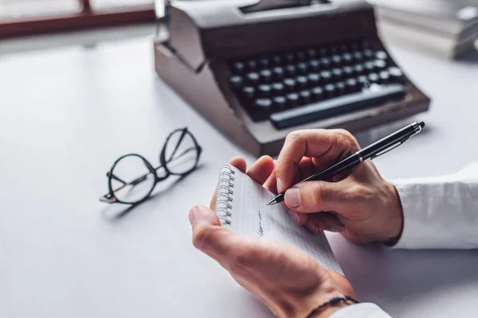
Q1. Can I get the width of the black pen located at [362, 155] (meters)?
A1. Approx. 0.008 m.

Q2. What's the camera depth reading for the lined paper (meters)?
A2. Approx. 0.571 m.

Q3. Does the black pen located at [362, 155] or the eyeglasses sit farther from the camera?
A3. The eyeglasses.

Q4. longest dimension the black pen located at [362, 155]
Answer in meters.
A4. Approx. 0.145 m.

